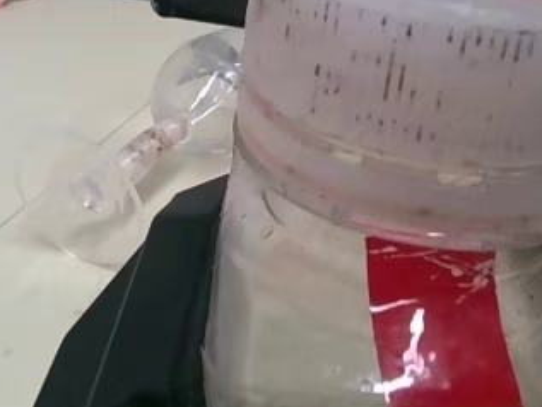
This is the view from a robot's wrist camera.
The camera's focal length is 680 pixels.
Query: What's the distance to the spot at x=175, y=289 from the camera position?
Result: The depth at the spot at x=175, y=289 is 68 millimetres.
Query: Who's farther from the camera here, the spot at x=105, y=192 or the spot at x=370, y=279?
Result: For the spot at x=105, y=192 versus the spot at x=370, y=279, the deeper object is the spot at x=105, y=192.
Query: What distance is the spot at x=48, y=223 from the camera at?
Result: The spot at x=48, y=223 appears at a camera distance of 345 millimetres.
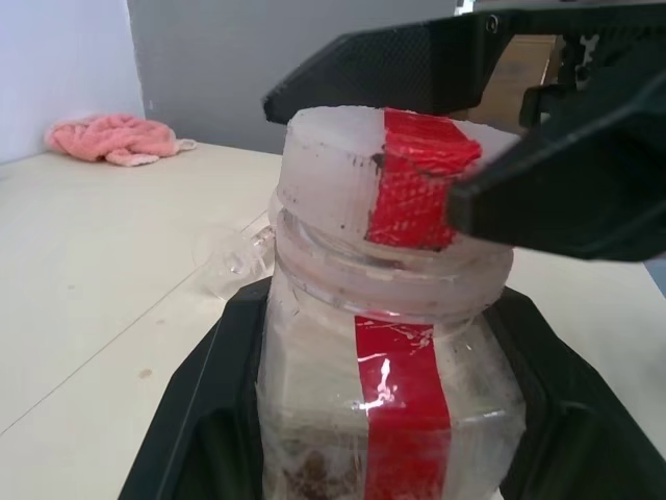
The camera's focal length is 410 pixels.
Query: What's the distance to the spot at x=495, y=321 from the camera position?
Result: The depth at the spot at x=495, y=321 is 69 millimetres.
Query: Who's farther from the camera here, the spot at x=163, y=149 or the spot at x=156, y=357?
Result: For the spot at x=163, y=149 versus the spot at x=156, y=357, the deeper object is the spot at x=163, y=149.
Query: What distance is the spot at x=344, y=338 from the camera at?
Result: The spot at x=344, y=338 appears at a camera distance of 63 millimetres.
